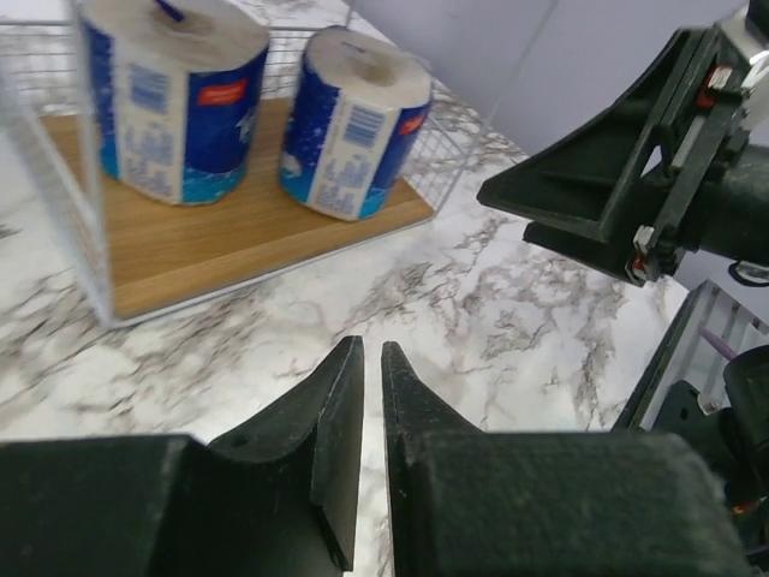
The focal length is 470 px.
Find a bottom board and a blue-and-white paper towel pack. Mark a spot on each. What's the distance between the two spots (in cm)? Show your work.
Bottom board: at (174, 253), depth: about 32.1 cm
Blue-and-white paper towel pack: at (364, 95), depth: about 31.9 cm
Difference in the image plane: about 16.9 cm
Depth difference = 32.1 - 31.9 = 0.2 cm
Total distance = sqrt(difference in the image plane^2 + depth difference^2) = sqrt(16.9^2 + 0.2^2) = 16.9 cm
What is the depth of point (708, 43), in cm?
20.2
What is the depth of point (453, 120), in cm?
61.9
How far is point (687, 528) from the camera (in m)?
0.03
